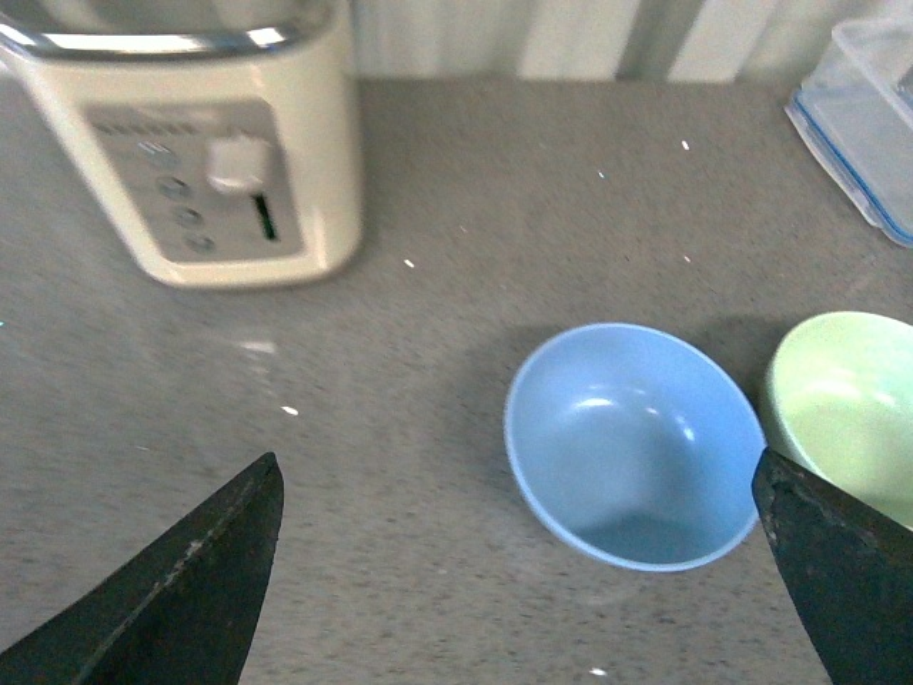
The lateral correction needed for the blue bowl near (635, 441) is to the right.
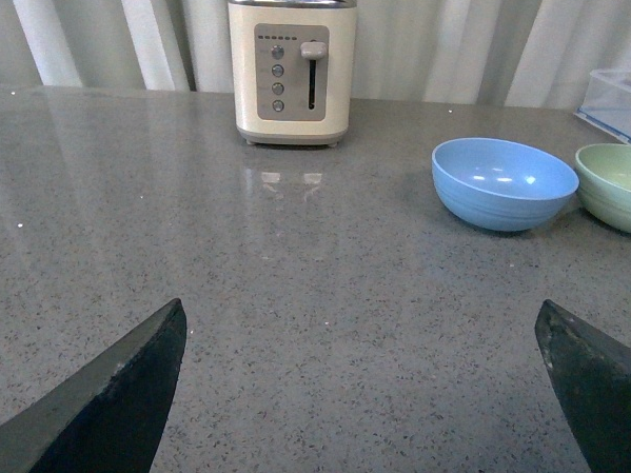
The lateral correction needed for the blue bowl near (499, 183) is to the right.
